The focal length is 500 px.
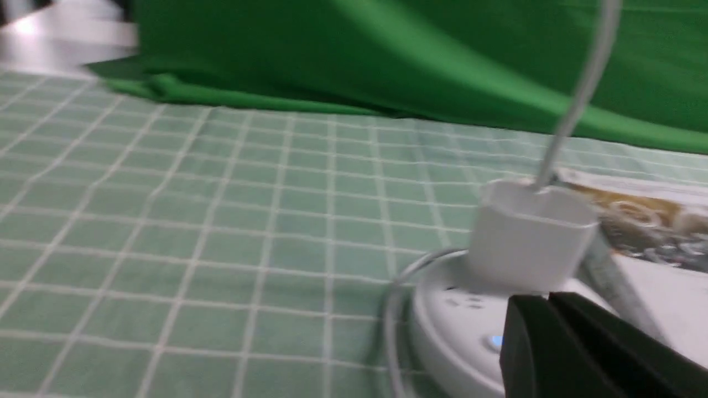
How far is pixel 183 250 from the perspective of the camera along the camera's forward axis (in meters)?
0.368

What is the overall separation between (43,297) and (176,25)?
0.375m

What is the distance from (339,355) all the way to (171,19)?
1.495ft

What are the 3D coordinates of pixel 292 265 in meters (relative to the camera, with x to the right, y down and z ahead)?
(-0.046, 0.045, 0.368)

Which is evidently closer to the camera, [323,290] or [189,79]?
[323,290]

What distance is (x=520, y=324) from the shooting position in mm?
105

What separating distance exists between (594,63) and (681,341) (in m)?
0.172

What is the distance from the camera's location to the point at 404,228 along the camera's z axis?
16.79 inches

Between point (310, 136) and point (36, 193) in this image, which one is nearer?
point (36, 193)

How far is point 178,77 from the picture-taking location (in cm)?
60.6

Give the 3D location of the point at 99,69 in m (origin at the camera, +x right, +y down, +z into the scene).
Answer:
(-0.324, -0.172, 0.634)

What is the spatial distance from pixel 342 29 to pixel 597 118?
343mm

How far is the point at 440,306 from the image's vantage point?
1.005ft

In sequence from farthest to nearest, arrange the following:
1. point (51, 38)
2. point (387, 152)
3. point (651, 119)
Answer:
point (51, 38), point (651, 119), point (387, 152)

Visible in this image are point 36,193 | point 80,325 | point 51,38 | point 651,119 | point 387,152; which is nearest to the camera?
point 80,325

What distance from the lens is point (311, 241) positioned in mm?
395

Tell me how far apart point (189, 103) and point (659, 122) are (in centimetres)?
59.3

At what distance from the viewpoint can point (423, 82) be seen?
0.610 m

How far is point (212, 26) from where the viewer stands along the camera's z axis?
1.899 ft

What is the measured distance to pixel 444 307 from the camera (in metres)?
0.305

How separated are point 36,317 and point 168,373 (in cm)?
9.4

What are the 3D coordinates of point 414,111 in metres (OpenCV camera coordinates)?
(0.075, -0.119, 0.633)

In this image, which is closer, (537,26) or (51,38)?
(537,26)
